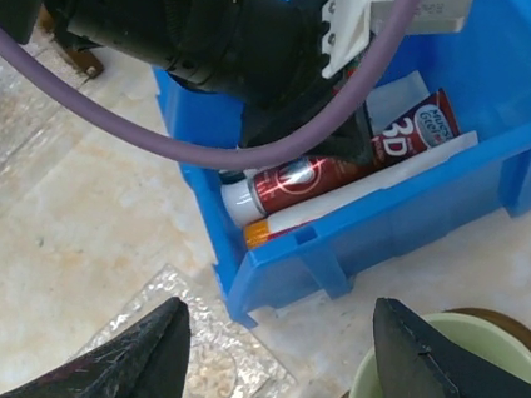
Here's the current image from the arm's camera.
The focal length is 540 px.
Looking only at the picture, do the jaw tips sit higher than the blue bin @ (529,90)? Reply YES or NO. NO
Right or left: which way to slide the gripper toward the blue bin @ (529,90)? right
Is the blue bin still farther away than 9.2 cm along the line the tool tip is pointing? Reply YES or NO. YES
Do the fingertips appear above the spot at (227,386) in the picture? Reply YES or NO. YES
